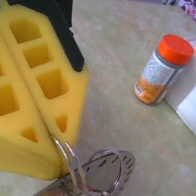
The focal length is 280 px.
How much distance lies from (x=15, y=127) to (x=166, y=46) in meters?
0.356

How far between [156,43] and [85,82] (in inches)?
22.04

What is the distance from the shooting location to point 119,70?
524 mm

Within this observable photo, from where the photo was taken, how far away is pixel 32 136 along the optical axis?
0.094m

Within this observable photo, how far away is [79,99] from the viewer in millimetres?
103

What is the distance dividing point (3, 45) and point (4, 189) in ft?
0.797

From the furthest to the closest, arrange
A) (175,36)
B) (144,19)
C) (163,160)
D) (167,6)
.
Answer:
(167,6), (144,19), (175,36), (163,160)

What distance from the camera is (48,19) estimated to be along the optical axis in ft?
0.365

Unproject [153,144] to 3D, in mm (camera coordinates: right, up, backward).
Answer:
(83, -70, -421)

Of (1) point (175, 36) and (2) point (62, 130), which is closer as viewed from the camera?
(2) point (62, 130)

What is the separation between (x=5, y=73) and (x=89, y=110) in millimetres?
332

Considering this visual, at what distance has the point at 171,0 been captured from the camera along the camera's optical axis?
887 millimetres

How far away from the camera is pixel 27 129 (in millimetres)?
93

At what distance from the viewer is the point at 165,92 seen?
47.0cm

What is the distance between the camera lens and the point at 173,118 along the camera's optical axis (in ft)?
1.567

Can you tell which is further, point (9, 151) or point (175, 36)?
point (175, 36)

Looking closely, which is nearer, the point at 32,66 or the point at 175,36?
the point at 32,66

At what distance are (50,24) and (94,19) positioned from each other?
0.534 m

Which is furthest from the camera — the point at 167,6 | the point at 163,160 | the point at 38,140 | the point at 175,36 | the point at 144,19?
the point at 167,6

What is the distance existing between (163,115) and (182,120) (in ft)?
0.114

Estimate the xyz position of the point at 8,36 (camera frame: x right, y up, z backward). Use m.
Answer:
(-0.032, 0.022, -0.103)

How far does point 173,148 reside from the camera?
42.8 centimetres

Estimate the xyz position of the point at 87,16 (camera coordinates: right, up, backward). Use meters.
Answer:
(-0.024, 0.173, -0.621)
